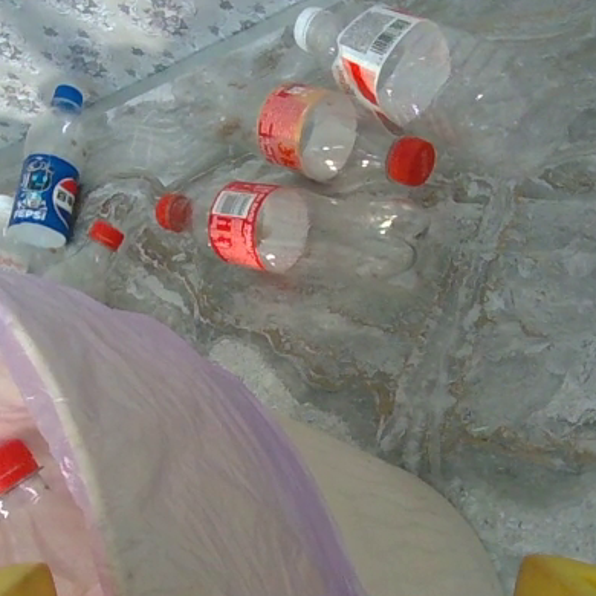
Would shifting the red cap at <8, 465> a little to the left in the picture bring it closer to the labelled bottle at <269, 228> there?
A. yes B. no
B.
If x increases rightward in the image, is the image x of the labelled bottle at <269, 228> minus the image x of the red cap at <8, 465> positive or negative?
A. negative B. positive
B.
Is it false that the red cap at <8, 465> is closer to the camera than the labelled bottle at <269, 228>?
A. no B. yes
A.
